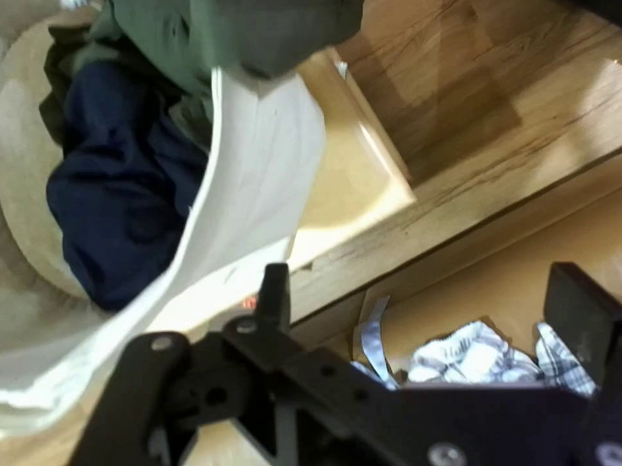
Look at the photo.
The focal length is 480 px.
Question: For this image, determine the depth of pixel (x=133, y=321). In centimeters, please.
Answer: 35.6 cm

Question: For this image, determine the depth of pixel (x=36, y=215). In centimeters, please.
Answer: 57.1 cm

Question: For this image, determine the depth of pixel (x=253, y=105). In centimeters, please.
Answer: 36.7 cm

